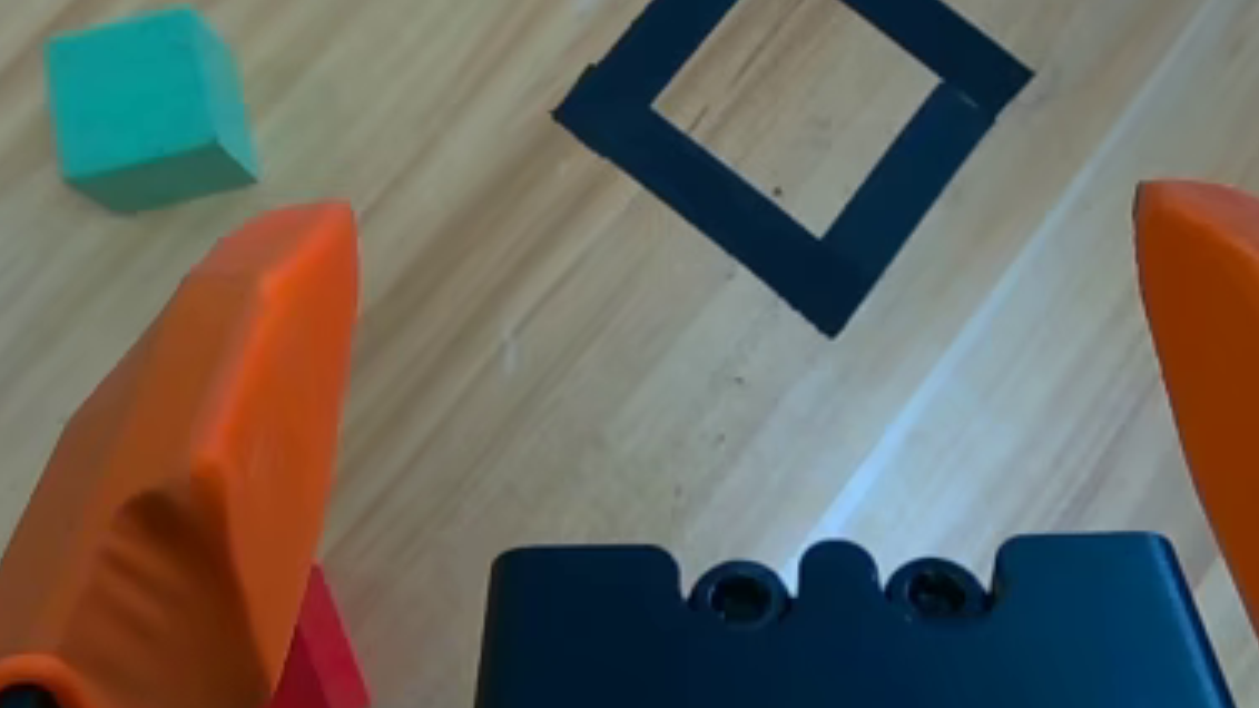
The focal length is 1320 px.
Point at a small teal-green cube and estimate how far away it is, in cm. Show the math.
Pixel: (148, 108)
Edges: (53, 133), (239, 91)
Size in pixels = √((239 - 53)² + (133 - 91)²) = 191 px
Actual size ≈ 4.7 cm
Depth = focal length × actual size / size in pixels = 1320 × 4.7 / 191 = 32.5 cm
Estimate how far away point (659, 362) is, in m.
0.365
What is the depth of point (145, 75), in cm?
33.9
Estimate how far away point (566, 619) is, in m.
0.077
